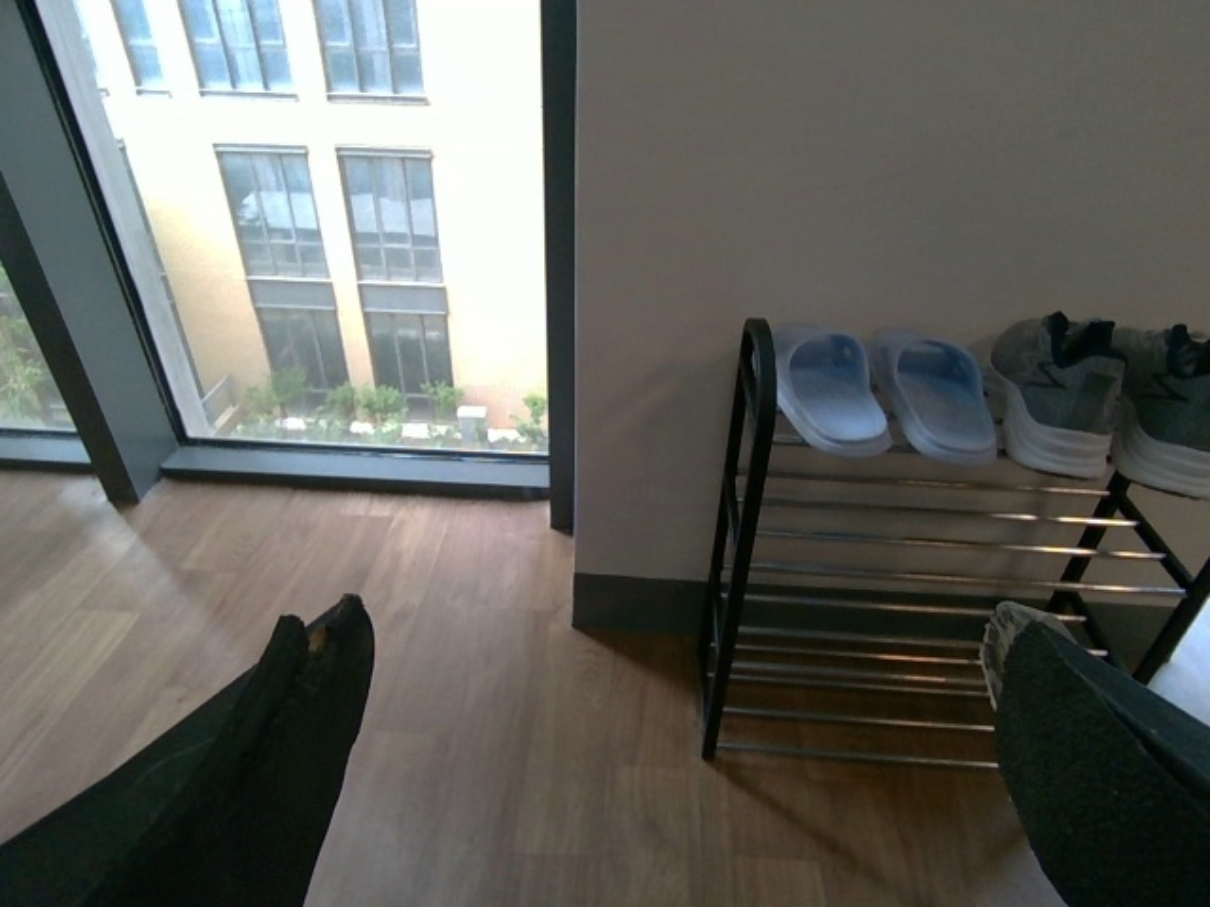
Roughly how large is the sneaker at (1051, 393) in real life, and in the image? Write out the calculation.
Real size ≈ 14.1 cm
Edges: (1038, 470), (1065, 317)
Size in the image = sqrt((1065 - 1038)^2 + (470 - 317)^2) = 155 px
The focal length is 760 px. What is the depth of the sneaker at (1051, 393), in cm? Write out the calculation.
Distance = focal length * real size / size in the image = 760 * 14.1 / 155 = 69.1 cm
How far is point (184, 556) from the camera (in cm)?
123.2
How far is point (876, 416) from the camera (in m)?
0.659
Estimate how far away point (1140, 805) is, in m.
0.073
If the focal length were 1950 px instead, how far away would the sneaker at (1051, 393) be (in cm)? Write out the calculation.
Distance = focal length * real size / size in the image = 1950 * 14.1 / 155 = 177.4 cm
